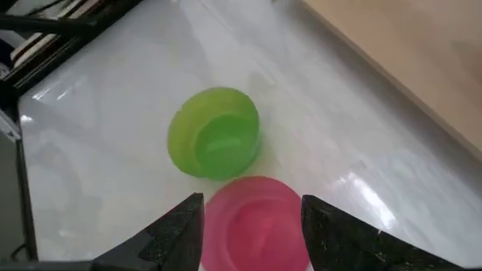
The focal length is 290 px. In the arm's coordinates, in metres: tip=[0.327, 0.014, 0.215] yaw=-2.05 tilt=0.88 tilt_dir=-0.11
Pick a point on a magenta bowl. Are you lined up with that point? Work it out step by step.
Magenta bowl: pixel (255, 234)
Spot straight below the gripper: (321, 261)
Offset right in the image ≈ -0.066 m
Offset up in the image ≈ 0.029 m
Image right, in the arm's axes = (cos(yaw), sin(yaw)) = (cos(-2.05), sin(-2.05)) = (-0.461, -0.887)
Image up, in the arm's axes = (-sin(yaw), cos(yaw)) = (0.887, -0.461)
Move = offset right × image right + offset up × image up = -0.066 × (-0.461, -0.887) + 0.029 × (0.887, -0.461) = (0.056, 0.045) m
New position = tip + move = (0.327, 0.014) + (0.056, 0.045) = (0.383, 0.059) m
Length of the move = √(0.056² + 0.045²) = 0.072 m
Lined up (within 0.02 m)? 0.072 ≥ 0.02, so no
